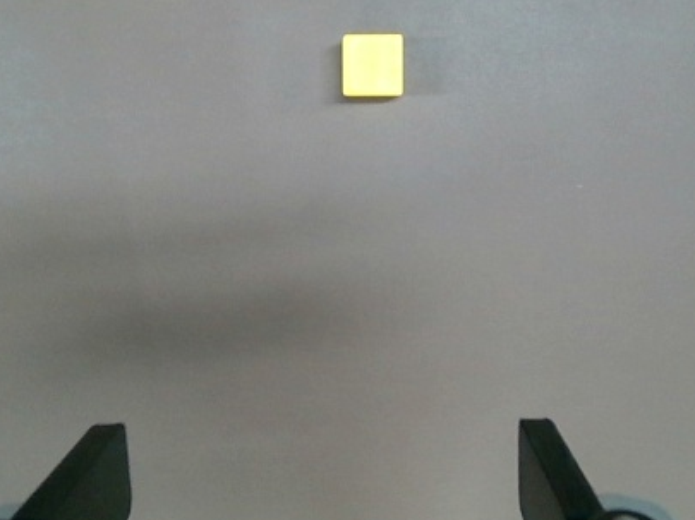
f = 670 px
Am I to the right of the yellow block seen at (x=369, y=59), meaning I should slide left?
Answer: No.
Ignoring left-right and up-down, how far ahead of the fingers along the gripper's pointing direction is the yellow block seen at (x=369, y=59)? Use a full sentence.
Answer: Along the gripper's pointing direction, the yellow block seen at (x=369, y=59) lies ahead of the fingertips by 409 mm.
